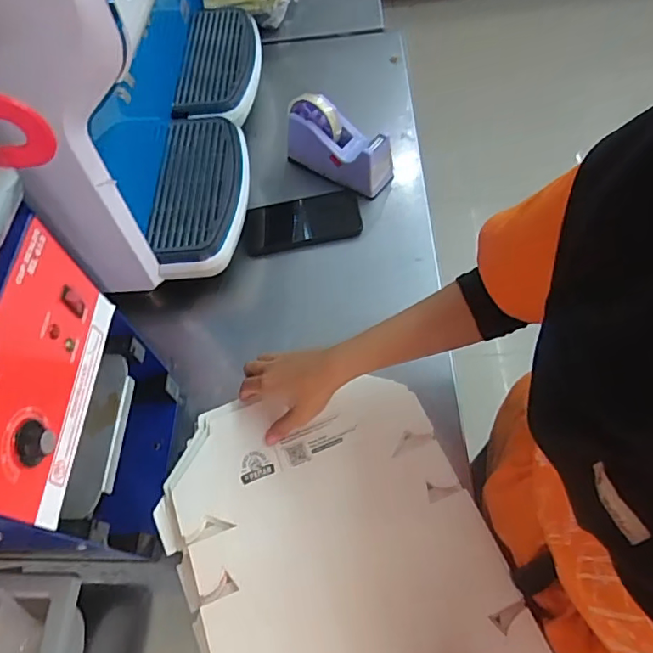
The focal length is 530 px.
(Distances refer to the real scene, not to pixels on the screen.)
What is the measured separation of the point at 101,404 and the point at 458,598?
392mm

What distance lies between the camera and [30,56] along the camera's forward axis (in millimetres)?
402

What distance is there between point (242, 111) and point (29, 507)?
2.116 ft

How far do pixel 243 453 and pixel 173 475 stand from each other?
0.266 ft

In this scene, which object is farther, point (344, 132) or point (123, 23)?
point (344, 132)

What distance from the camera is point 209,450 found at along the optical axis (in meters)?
0.602

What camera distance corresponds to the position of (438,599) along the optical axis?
1.707 ft

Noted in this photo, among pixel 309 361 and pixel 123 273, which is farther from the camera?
pixel 123 273

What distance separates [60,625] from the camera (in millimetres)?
497

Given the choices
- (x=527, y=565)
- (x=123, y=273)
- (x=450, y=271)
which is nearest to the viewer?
(x=527, y=565)

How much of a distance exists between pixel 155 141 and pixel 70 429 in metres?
0.533

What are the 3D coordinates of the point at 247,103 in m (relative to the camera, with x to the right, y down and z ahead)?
(-0.122, -0.345, 0.824)

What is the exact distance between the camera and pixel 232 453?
0.598 meters

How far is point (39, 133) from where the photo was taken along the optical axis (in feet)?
0.909

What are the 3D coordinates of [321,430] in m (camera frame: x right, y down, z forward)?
(-0.006, 0.118, 0.606)

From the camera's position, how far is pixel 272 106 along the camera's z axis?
977mm

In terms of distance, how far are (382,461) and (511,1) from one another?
8.454ft

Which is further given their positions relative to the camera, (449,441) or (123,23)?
(449,441)

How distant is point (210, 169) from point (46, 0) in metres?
0.373

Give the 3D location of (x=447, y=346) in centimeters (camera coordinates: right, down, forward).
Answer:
(12.2, 2.1, 53.9)

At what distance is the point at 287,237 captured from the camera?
0.761 metres

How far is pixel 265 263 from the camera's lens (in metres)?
0.760

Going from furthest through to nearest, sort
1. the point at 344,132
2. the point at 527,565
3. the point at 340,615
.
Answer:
the point at 344,132
the point at 340,615
the point at 527,565
